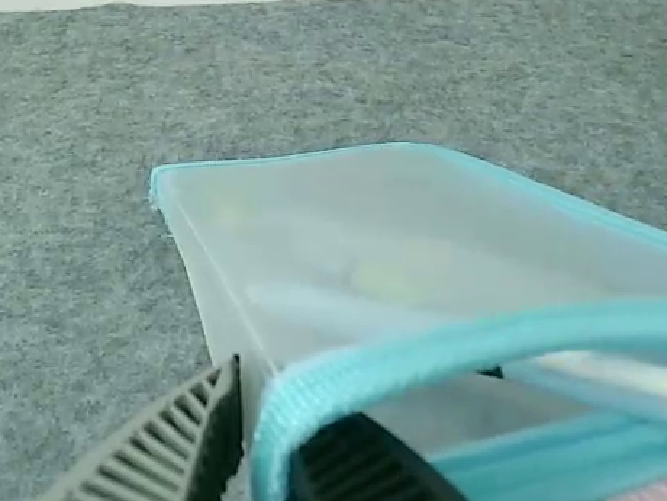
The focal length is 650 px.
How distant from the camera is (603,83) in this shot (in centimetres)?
31.1

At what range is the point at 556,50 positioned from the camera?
0.33m

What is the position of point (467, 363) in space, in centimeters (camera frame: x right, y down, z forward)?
(2.3, 2.0, 11.4)

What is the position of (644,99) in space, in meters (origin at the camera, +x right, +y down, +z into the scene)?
(0.140, -0.068, 0.304)

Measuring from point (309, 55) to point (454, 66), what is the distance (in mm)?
70

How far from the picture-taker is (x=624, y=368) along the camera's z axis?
12.9 cm

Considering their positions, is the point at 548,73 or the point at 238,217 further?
the point at 548,73

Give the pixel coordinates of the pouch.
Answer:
(428, 250)

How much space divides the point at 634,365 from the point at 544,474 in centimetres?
2.7

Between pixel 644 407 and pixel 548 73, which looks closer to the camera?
pixel 644 407

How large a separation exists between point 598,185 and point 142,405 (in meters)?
0.20

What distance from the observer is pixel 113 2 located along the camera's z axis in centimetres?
35.0

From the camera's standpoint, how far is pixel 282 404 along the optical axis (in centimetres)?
10.9

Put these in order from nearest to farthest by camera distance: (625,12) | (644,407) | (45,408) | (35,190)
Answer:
(644,407) → (45,408) → (35,190) → (625,12)

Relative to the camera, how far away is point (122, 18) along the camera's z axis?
341 millimetres

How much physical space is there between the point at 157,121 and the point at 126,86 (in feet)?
0.10

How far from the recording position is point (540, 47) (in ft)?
1.07

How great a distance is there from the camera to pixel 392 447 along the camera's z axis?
10.6 centimetres
